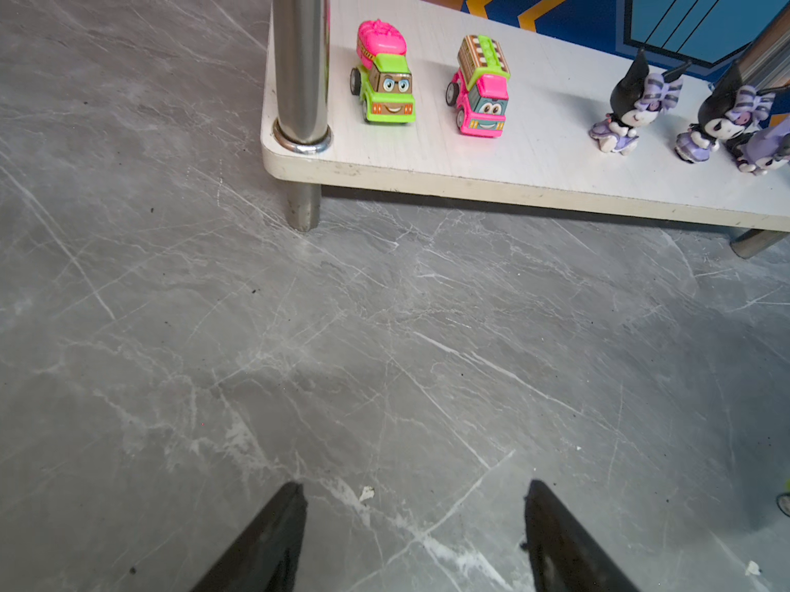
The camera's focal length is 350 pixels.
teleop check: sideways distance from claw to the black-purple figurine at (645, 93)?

Looks like 0.153 m right.

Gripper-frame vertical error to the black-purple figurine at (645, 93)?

Should be 0.101 m up.

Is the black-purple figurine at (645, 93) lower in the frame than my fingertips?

No.

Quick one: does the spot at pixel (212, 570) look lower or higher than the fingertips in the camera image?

In the camera image, the spot at pixel (212, 570) appears lower than the fingertips.

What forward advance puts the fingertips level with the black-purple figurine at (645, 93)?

Roughly 0.202 m.

